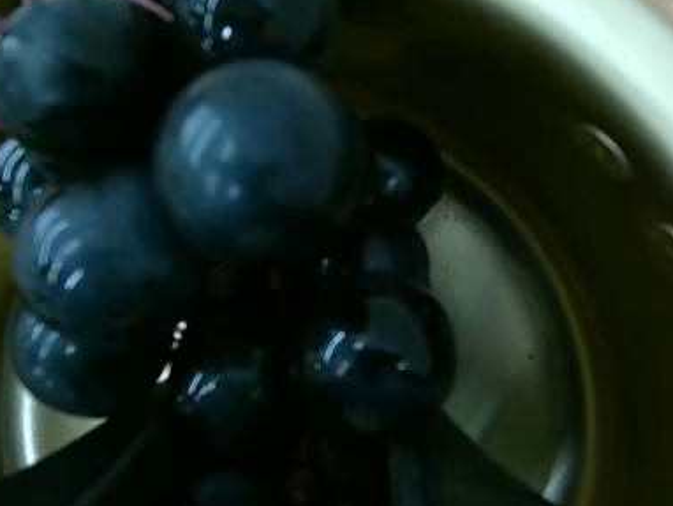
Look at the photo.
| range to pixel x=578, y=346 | 5.0 inches |
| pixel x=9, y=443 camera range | 6.1 inches |
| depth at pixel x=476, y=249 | 5.3 inches |
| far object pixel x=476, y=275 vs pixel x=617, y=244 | Pixel x=476, y=275 |
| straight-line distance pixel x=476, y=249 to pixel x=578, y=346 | 1.0 inches |
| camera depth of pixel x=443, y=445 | 3.5 inches |
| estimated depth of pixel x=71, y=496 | 3.0 inches |
